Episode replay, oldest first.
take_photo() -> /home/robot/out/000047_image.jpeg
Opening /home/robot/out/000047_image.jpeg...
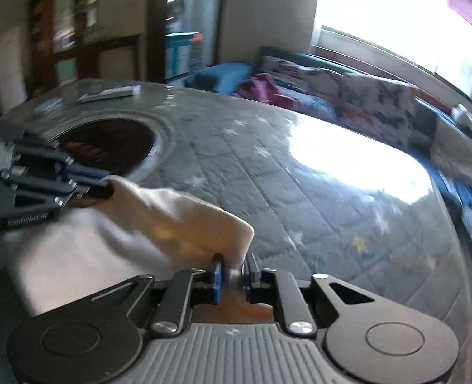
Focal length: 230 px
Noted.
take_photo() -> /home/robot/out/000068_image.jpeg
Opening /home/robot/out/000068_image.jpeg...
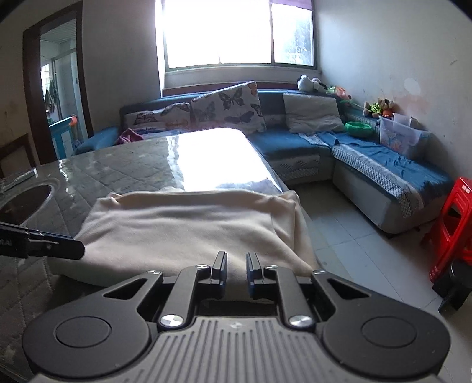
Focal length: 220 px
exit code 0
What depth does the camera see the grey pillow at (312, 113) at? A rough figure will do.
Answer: 184 centimetres
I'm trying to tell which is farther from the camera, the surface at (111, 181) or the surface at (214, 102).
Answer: the surface at (214, 102)
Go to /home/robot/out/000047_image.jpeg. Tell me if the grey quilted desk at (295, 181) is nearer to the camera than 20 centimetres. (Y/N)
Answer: N
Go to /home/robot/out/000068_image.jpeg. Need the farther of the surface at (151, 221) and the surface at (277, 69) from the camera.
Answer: the surface at (277, 69)
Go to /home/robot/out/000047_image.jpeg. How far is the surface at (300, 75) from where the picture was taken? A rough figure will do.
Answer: 145 centimetres
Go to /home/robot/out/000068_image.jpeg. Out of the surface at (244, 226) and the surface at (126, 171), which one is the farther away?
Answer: the surface at (126, 171)
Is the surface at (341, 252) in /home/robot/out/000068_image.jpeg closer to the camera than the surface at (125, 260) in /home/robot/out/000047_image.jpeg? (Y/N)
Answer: N
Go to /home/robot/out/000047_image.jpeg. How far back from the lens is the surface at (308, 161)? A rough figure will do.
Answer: 32 centimetres
